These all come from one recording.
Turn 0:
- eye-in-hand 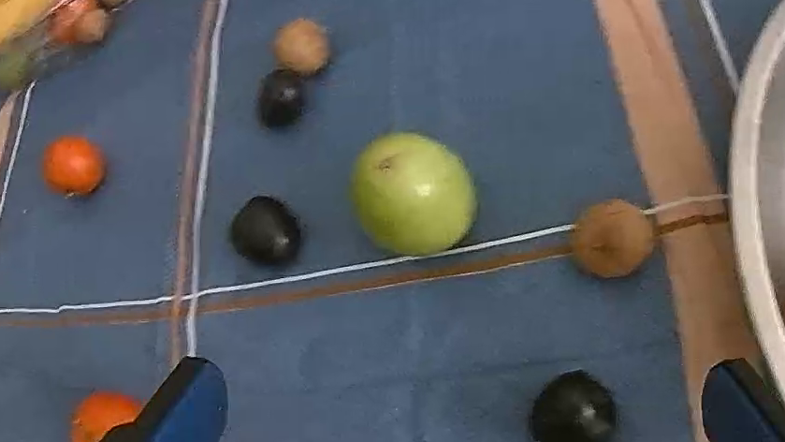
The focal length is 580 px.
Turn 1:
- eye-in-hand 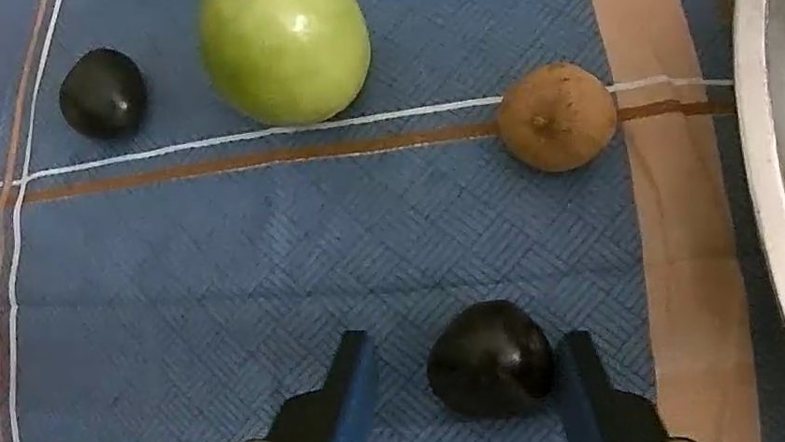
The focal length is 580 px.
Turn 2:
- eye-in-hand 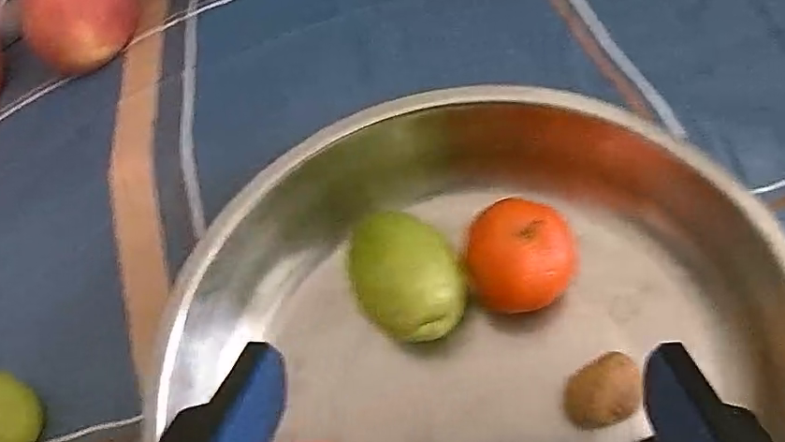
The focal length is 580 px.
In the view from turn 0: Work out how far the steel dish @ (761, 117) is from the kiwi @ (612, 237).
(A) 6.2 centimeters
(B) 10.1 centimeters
A
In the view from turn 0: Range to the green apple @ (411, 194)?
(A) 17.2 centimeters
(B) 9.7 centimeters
A
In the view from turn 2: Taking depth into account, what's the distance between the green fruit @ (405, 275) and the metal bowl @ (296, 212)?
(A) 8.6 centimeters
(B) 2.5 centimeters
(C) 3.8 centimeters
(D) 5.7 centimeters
D
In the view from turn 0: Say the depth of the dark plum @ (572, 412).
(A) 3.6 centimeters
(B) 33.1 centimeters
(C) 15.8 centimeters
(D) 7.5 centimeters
C
